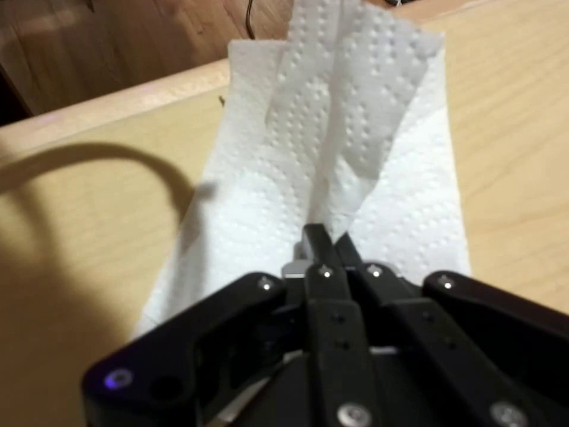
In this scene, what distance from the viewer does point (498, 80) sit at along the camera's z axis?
23.2cm

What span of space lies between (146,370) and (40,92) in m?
1.222

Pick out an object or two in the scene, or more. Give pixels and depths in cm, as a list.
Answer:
- cloth (253, 213): 17.5 cm

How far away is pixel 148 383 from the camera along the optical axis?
0.083 metres

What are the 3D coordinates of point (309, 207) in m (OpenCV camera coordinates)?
(0.010, -0.002, 0.172)

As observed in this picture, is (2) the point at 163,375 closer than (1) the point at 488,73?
Yes

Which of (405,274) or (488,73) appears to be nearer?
(405,274)

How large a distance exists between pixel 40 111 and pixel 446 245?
116.0cm

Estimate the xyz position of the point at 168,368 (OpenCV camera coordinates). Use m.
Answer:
(-0.024, 0.032, 0.088)

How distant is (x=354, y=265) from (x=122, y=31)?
1284 millimetres

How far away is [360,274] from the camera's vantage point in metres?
0.131

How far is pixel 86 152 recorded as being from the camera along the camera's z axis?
0.184 m

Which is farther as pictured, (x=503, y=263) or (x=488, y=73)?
(x=488, y=73)

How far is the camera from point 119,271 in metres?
0.165

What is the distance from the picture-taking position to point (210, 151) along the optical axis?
19.2cm

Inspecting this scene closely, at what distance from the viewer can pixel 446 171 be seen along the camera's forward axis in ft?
0.572

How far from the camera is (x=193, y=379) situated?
3.45 inches

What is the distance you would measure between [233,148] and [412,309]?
0.103 meters
